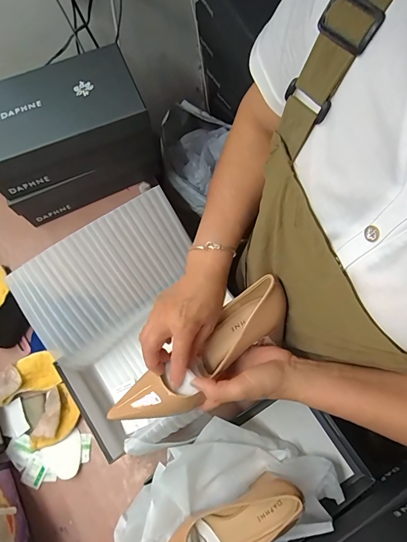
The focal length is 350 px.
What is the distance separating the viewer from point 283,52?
0.31 meters

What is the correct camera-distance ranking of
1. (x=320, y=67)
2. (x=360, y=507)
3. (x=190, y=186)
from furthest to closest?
1. (x=190, y=186)
2. (x=360, y=507)
3. (x=320, y=67)

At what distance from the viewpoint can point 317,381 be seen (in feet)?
1.20

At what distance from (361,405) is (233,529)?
304 mm

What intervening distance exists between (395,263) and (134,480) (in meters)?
0.54

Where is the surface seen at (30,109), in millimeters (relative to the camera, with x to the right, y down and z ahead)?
(-295, -276, 591)

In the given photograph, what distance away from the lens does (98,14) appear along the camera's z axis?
0.70m

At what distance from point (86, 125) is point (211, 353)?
0.42m

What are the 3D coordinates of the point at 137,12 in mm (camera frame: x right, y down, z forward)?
(-161, -628, 838)

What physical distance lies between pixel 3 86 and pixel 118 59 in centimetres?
20.5

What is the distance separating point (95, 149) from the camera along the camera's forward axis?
2.003 ft

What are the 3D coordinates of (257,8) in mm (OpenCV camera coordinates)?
(131, -640, 843)

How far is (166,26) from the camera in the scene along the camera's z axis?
0.91 metres

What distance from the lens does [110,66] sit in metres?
0.61

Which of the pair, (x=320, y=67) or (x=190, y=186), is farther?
(x=190, y=186)

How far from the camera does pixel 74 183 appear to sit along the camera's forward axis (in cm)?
66.9

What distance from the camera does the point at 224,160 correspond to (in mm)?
421

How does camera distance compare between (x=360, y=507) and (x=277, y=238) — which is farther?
(x=360, y=507)

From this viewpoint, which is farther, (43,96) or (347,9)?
(43,96)

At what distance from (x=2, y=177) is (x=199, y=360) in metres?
0.47

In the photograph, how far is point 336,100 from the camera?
0.25m

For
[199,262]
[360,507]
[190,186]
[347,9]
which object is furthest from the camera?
[190,186]

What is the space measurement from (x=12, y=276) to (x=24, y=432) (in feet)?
0.90
